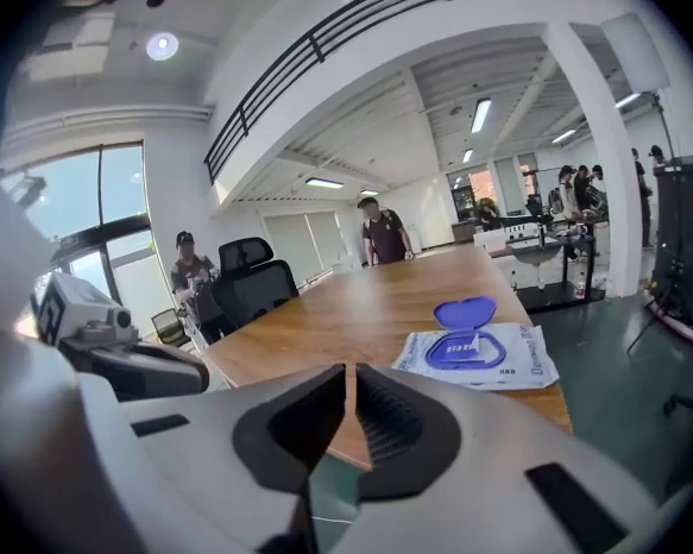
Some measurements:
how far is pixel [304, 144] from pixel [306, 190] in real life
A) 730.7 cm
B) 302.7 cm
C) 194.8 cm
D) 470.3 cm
C)
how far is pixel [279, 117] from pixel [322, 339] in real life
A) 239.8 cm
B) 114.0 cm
A)
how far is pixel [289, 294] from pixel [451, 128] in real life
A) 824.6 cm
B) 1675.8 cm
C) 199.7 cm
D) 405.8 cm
D)
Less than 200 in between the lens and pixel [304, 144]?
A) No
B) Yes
B)
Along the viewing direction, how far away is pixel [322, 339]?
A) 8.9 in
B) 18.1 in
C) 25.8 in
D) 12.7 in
B)
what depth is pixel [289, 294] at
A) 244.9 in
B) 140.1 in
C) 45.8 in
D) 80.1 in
C)
